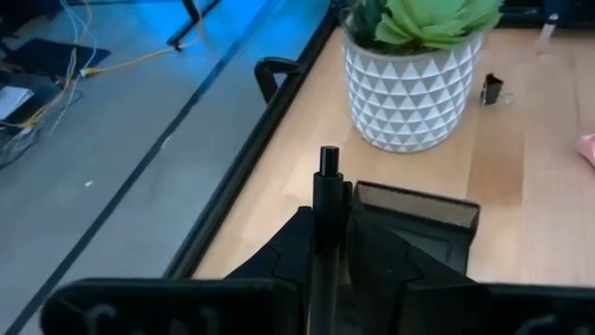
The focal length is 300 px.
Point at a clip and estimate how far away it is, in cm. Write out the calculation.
Location: (492, 90)
Opposite edges: (486, 104), (495, 76)
Size in the image = √((495 − 486)² + (104 − 76)²) = 29 px
Actual size ≈ 3.2 cm
Distance = focal length × actual size / size in the image = 300 × 3.2 / 29 = 33.1 cm
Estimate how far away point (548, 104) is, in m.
0.333
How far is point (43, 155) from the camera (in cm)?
188.7
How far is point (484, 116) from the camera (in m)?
0.344
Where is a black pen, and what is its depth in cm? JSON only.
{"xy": [327, 190], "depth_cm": 10.1}
